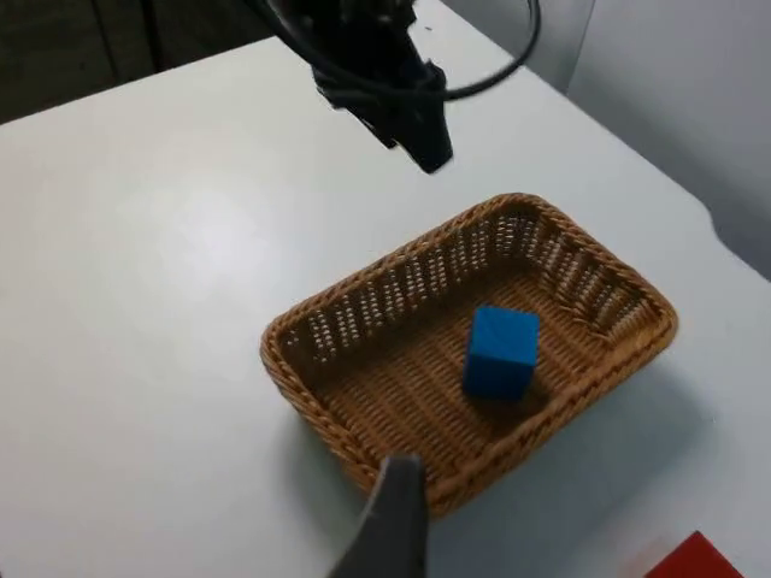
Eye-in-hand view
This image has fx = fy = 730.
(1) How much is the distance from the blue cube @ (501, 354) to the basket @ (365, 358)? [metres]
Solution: 0.117 metres
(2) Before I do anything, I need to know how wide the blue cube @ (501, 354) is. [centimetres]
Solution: 5.1 centimetres
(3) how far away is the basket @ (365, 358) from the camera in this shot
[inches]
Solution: 23.7 inches
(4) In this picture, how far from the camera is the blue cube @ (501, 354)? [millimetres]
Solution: 550 millimetres
